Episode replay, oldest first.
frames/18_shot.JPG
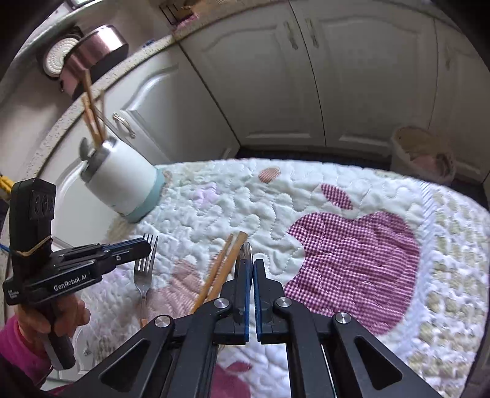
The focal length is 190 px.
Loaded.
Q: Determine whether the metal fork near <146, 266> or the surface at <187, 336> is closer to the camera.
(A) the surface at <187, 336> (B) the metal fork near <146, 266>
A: A
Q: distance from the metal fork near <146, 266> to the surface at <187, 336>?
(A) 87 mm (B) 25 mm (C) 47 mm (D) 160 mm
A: D
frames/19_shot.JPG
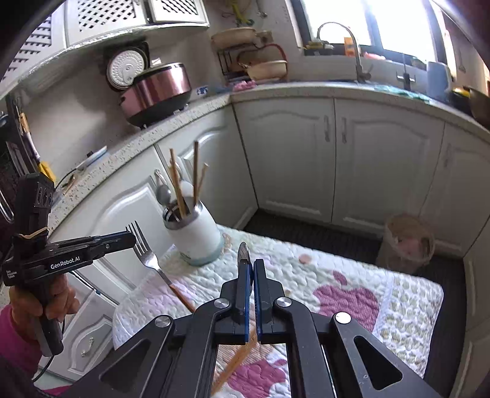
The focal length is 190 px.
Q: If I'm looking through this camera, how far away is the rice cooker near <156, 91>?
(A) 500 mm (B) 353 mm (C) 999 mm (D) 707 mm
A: A
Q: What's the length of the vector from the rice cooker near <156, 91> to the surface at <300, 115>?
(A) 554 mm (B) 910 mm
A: A
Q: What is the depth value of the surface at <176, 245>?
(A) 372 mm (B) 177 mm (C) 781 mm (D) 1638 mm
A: A
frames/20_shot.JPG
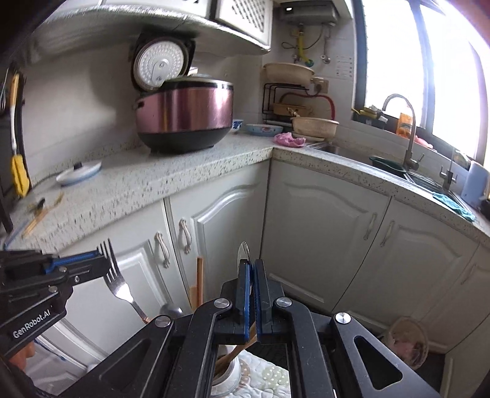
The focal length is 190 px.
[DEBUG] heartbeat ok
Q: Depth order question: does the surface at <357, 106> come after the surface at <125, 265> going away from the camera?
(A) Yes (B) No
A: A
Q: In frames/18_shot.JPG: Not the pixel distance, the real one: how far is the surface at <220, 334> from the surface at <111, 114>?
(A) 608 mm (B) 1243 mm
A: A
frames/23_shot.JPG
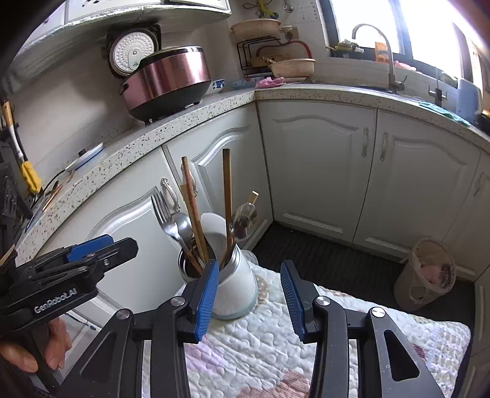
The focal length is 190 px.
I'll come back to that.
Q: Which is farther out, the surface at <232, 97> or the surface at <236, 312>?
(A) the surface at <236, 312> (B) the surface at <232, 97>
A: B
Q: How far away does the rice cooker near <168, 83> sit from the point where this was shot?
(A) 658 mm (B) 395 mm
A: B
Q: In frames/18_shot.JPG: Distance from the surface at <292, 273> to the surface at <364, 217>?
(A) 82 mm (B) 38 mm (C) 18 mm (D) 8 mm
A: A
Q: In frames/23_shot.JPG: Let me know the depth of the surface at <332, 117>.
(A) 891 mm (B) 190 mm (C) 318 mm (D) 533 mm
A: D
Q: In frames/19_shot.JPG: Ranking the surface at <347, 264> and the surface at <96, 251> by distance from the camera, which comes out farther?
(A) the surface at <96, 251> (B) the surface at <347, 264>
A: B
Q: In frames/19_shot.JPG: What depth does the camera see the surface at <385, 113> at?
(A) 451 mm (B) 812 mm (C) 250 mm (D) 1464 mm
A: A
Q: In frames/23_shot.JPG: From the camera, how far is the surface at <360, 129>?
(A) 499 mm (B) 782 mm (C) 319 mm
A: A
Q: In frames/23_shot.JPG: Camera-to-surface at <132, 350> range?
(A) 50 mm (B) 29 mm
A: A
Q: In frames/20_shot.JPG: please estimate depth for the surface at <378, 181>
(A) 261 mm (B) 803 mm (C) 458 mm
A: C
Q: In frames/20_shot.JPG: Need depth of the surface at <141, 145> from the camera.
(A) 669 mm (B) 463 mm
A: A
